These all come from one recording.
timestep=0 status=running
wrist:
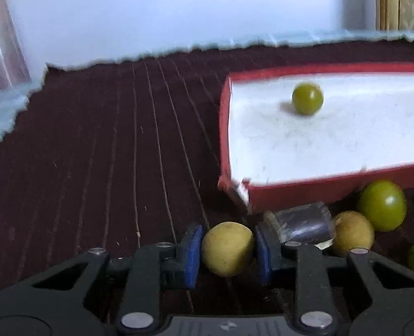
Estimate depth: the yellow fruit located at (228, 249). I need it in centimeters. Around 12.8 centimeters
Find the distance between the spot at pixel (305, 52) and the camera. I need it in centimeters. Around 48.1 centimeters
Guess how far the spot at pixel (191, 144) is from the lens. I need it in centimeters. Around 29.6 centimeters
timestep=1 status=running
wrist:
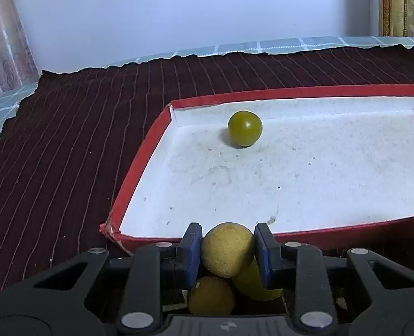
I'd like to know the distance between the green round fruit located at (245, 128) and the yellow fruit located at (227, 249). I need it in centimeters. Around 17.3 centimeters
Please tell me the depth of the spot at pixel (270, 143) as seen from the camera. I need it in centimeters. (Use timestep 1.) Around 29.6 centimeters
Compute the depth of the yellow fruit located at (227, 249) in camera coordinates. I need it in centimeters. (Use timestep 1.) Around 13.0 centimeters
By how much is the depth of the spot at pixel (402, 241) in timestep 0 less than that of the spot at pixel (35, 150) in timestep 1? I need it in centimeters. 21.3 centimeters
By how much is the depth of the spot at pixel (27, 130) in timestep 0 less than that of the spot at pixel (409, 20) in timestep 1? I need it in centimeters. 18.3 centimeters
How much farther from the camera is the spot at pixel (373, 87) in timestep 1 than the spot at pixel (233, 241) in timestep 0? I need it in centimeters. 16.4 centimeters
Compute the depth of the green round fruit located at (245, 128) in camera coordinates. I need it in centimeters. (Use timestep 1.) Around 28.5 centimeters
